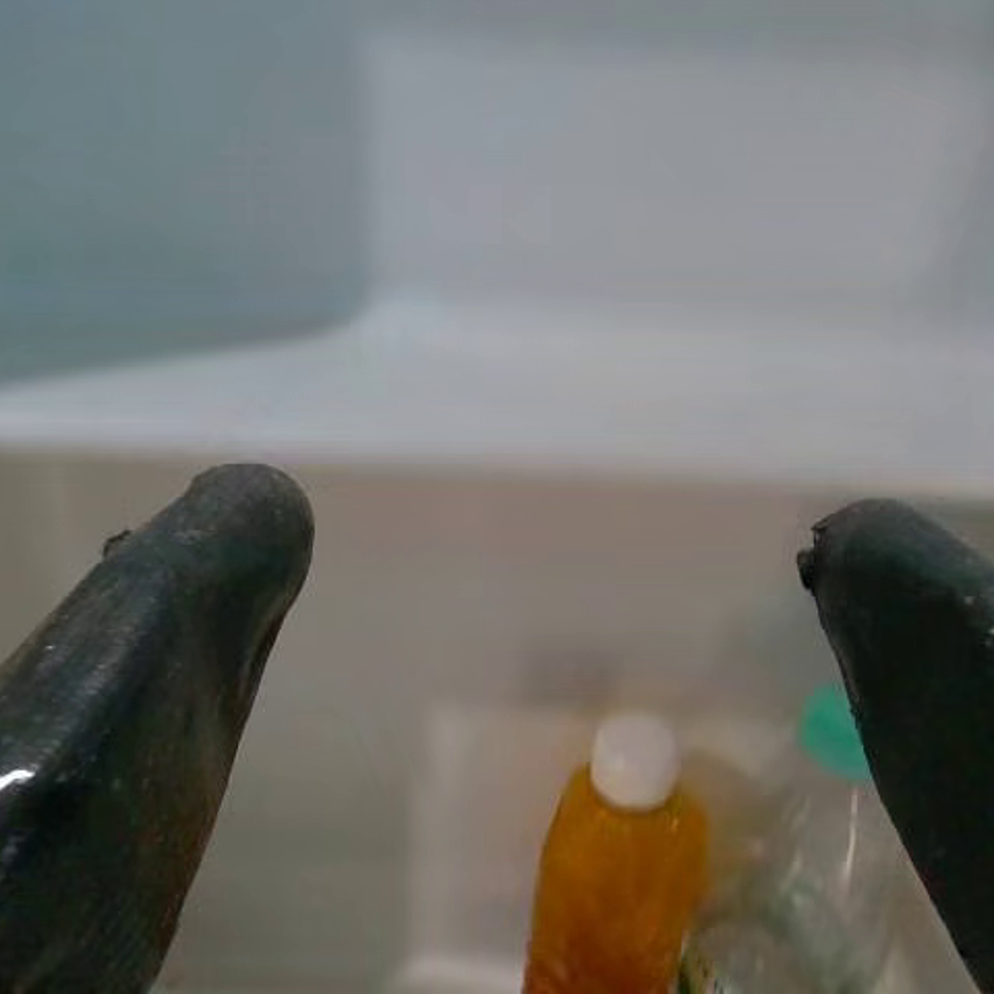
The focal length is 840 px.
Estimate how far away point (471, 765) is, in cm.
31.6
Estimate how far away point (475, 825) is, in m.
0.332
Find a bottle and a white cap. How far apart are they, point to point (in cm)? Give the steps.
Bottle: at (618, 895), depth ≈ 29.1 cm
White cap: at (636, 756), depth ≈ 29.9 cm
Offset across the image ≈ 4.7 cm
Depth offset = 29.9 - 29.1 = 0.8 cm
Total distance = √(offset across the image² + depth offset²) = √(4.7² + 0.8²) = 4.8 cm
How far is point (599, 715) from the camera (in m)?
0.302
